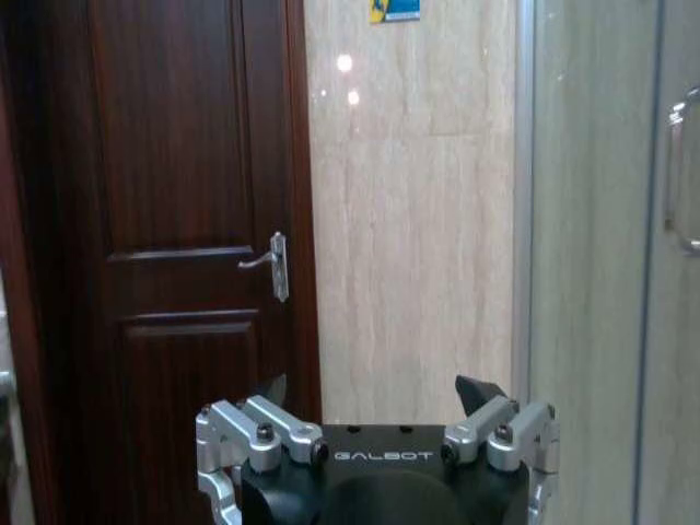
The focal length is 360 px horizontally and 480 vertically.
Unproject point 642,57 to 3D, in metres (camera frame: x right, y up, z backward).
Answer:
(0.416, 0.230, -0.513)

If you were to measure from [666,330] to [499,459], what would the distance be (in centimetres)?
52.2

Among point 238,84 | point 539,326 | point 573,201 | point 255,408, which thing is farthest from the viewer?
point 238,84

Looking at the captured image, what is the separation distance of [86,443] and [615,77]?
146.7 cm

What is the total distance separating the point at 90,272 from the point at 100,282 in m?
0.035

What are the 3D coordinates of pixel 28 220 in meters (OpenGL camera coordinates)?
(-0.845, 0.093, -0.907)

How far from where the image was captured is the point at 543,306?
834mm

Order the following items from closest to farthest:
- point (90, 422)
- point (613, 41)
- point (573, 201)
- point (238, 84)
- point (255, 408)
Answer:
point (255, 408)
point (613, 41)
point (573, 201)
point (238, 84)
point (90, 422)

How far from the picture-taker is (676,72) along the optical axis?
1.527ft

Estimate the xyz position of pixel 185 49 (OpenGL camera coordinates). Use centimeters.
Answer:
(-45.7, 44.0, -94.4)

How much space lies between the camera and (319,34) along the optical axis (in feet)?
2.778

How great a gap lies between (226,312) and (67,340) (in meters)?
0.460

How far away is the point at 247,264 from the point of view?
98.3cm

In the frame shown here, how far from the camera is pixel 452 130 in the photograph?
0.860 m

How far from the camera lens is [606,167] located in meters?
0.596

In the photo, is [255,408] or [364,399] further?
[364,399]

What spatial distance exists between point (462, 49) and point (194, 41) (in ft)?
2.283

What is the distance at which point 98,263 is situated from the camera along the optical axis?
1009 mm

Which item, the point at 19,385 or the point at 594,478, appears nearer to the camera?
the point at 594,478

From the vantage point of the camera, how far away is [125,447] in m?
1.060

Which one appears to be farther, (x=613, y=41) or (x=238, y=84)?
(x=238, y=84)

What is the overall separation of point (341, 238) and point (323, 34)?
370mm

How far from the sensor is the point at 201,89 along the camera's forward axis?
3.131ft
